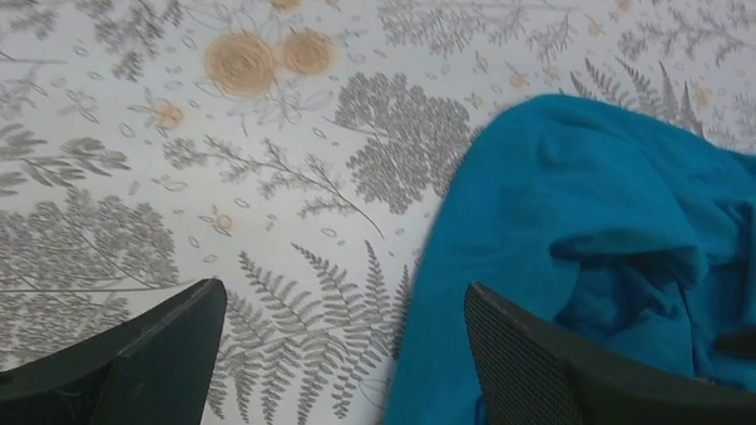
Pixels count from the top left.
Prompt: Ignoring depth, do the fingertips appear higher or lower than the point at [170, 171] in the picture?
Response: lower

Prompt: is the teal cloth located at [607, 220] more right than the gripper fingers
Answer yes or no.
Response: yes

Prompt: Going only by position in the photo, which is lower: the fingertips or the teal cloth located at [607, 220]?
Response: the fingertips

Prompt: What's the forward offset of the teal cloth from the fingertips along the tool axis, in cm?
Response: 8.5 centimetres

